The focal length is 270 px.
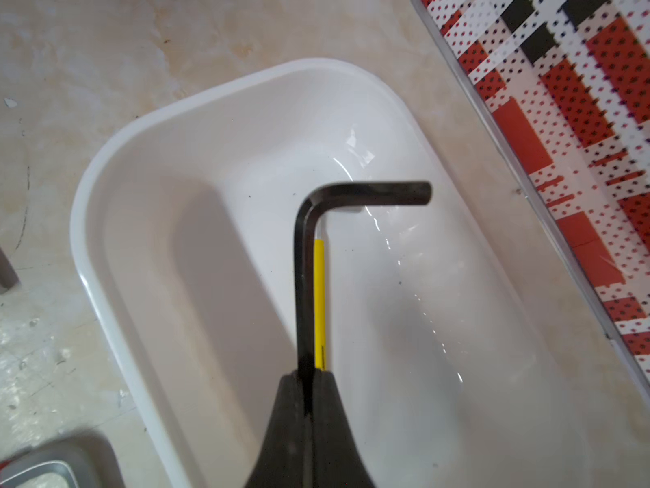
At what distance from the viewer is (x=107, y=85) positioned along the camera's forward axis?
174 millimetres

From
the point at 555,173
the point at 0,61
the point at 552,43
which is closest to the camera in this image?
the point at 0,61

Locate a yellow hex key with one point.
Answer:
(318, 296)

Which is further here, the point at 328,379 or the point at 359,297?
the point at 359,297

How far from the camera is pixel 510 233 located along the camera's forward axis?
0.824ft

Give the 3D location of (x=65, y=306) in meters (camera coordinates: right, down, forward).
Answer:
(-0.151, 0.033, 0.145)

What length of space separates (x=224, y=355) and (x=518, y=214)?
0.265 meters

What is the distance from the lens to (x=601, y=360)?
0.822 ft

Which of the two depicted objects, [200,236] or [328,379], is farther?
[200,236]

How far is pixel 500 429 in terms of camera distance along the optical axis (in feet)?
0.681

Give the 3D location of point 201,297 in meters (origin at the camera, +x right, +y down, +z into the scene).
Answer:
(-0.078, 0.031, 0.165)

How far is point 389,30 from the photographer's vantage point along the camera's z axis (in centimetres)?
25.6

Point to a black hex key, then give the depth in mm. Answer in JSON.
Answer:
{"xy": [304, 275], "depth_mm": 86}

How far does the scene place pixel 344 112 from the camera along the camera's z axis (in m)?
0.207

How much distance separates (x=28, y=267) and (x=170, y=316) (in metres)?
0.085

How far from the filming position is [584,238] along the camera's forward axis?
0.918ft

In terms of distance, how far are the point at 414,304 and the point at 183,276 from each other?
160 mm

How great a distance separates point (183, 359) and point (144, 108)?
159 millimetres

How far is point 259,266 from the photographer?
7.04 inches
